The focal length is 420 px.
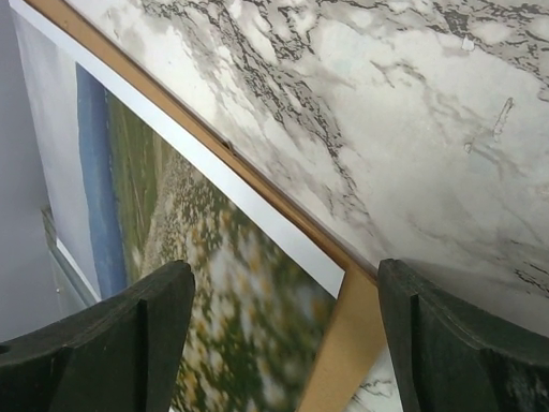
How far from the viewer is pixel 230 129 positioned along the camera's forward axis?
0.658 feet

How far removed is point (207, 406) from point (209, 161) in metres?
0.20

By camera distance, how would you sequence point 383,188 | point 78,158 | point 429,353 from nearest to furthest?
point 429,353 → point 383,188 → point 78,158

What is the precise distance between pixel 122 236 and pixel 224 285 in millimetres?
147

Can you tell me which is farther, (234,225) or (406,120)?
(234,225)

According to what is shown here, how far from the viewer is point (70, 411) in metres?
0.07

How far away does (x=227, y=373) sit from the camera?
0.27m

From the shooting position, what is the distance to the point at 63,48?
32.4 cm

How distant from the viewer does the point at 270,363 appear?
22.5cm

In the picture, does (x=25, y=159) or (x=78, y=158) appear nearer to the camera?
(x=78, y=158)

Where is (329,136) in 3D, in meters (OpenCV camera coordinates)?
(0.020, -0.025, 0.155)

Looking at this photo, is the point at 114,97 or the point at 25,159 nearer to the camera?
the point at 114,97

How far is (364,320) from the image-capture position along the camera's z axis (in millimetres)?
163

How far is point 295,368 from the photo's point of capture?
0.21 m

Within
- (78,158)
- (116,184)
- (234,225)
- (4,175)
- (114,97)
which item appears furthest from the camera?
(4,175)

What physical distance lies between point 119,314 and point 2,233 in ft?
1.81

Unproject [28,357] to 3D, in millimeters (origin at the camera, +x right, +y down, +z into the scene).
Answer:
(-39, 24, 69)

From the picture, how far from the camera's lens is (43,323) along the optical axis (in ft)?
2.21

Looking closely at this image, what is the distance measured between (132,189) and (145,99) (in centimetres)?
7.9

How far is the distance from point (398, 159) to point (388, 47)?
0.03 metres

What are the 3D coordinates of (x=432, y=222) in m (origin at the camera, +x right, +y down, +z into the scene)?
(0.051, 0.005, 0.132)

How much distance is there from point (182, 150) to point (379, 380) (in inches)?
5.99

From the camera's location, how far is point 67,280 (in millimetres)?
571
